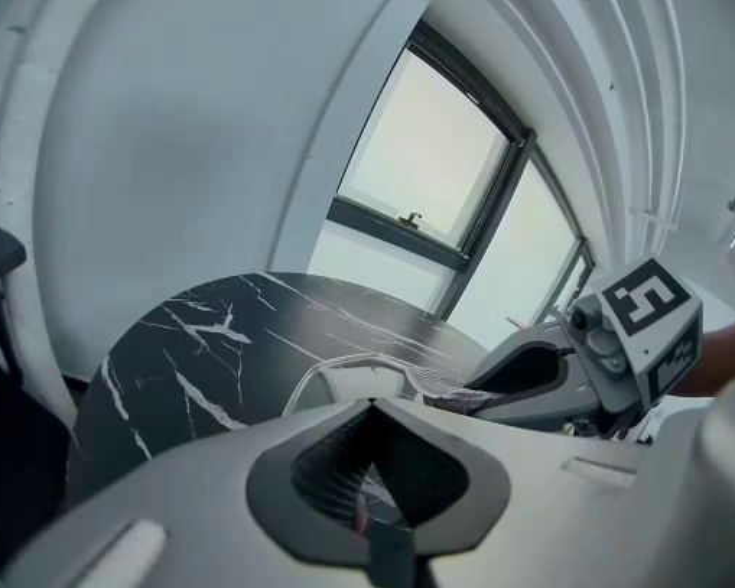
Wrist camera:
Question: For this image, determine the depth of pixel (370,210).
Answer: 86.7 centimeters

Question: How far back from the lens is pixel (282,279)?
Answer: 47.2 centimeters

Question: Pixel (282,279) to pixel (289,114), how far?
Answer: 37.5 centimeters

Question: In this image, is pixel (474,221) over 83 centimeters away from the camera?
Answer: yes

